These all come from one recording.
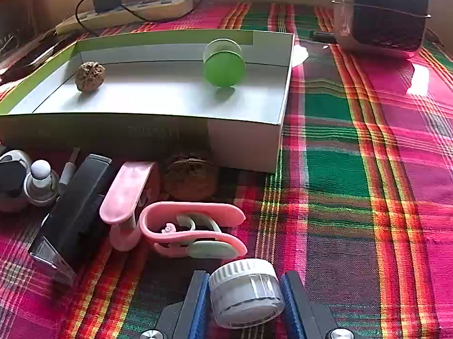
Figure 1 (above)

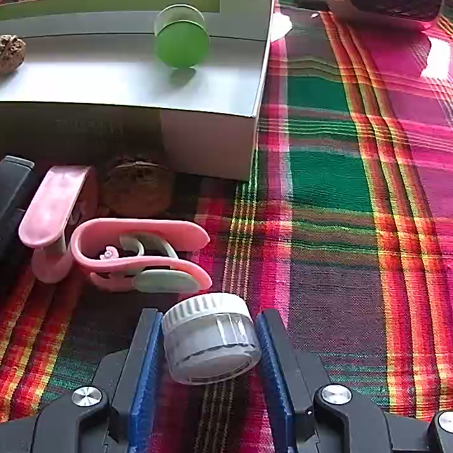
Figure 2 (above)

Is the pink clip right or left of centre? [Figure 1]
Left
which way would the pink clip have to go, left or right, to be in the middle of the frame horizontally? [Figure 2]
Right
